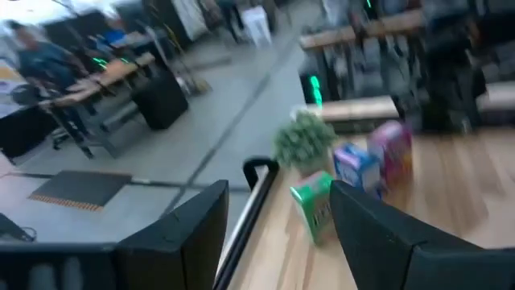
Seen from the wrist camera, the blue cereal box located at (356, 164) is offset from the fingertips by 15.3 cm right.
From the lens, the blue cereal box located at (356, 164) is about 43.8 cm away.
